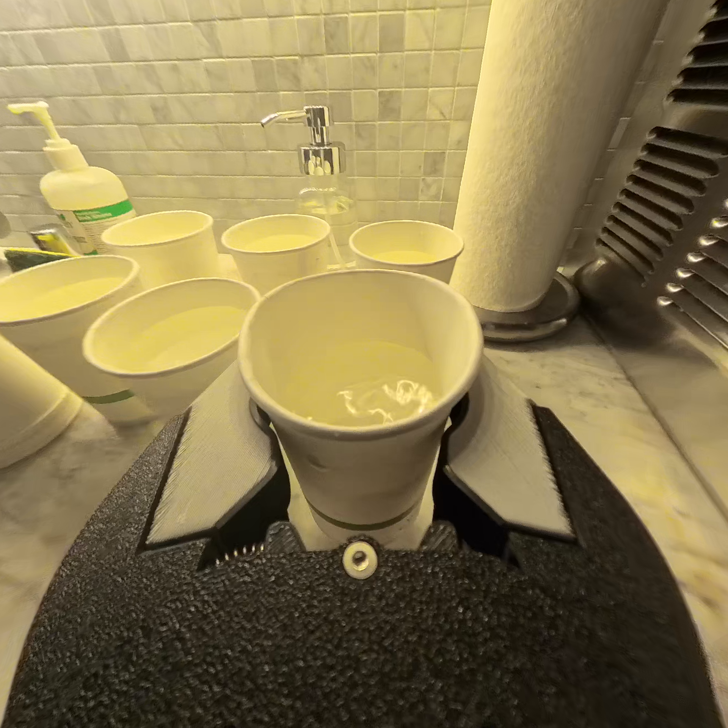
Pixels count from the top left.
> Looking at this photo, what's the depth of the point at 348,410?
15.2 centimeters.
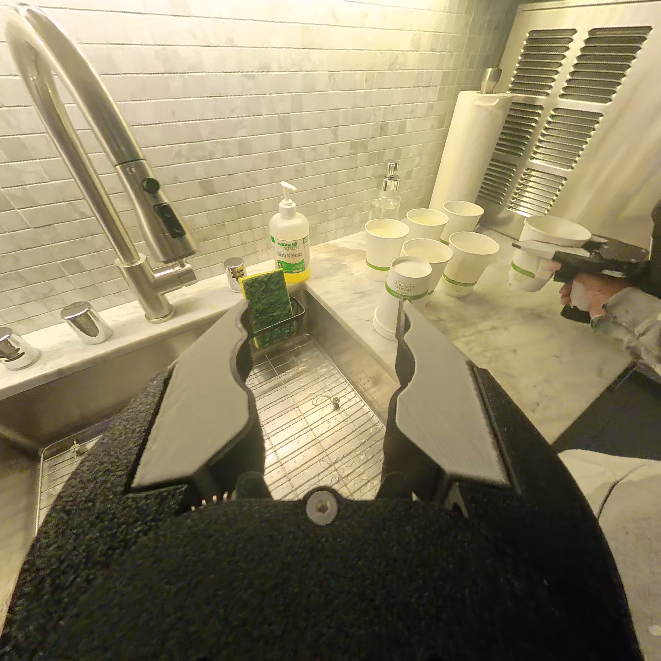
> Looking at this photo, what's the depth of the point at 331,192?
66.2 centimeters.
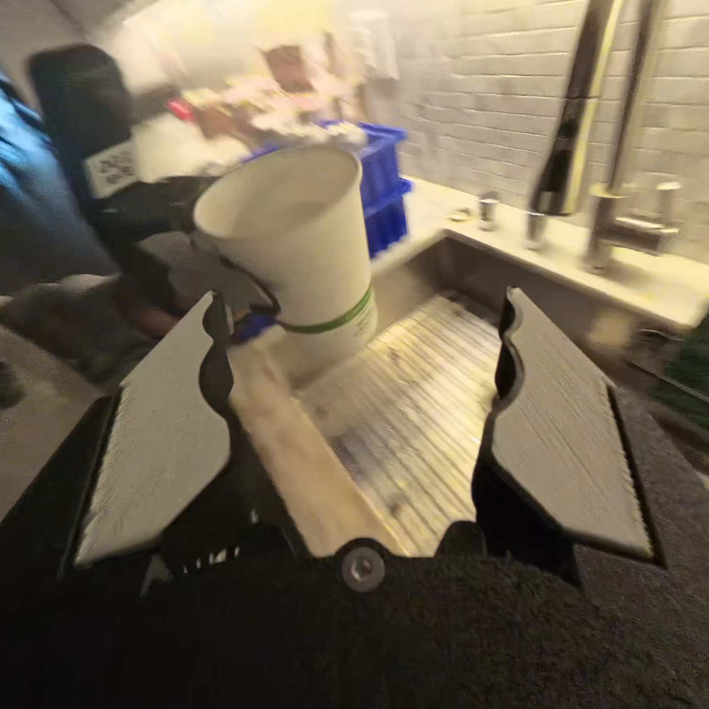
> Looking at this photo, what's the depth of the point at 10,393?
20.0 centimeters.
